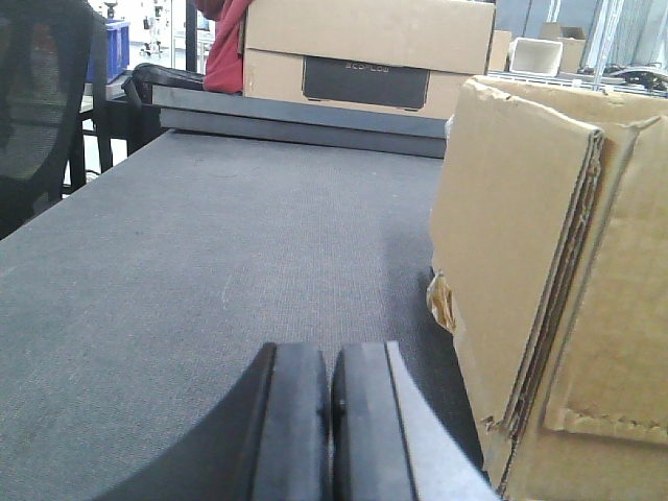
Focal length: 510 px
Estimate depth: the point at (36, 180).
[A] 511 mm
[B] 2108 mm
[C] 1038 mm
[D] 252 mm
C
Note to self: check how much farther the point at (347, 91) is from the camera than the point at (575, 294).
[A] 7075 mm
[B] 755 mm
[C] 1592 mm
[D] 3356 mm
B
Looking at this photo, what's the depth of the point at (148, 472)?
[A] 68 mm
[B] 38 mm
[C] 21 mm
[D] 122 mm
A
Is the point at (501, 263) or the point at (335, 379) the nearer one?
[A] the point at (335, 379)
[B] the point at (501, 263)
A
what is distance of the point at (599, 196) to the camera
[A] 203 mm
[B] 93 mm
[C] 137 mm
[D] 301 mm
A
Estimate, in the real 3D scene, the distance from the point at (599, 196) to the point at (335, 379).
[A] 76 mm
[B] 158 mm
B
Taking depth into account, what's the distance between the point at (347, 91) and the point at (575, 294)?
[A] 1161 mm
[B] 809 mm
[C] 564 mm
B
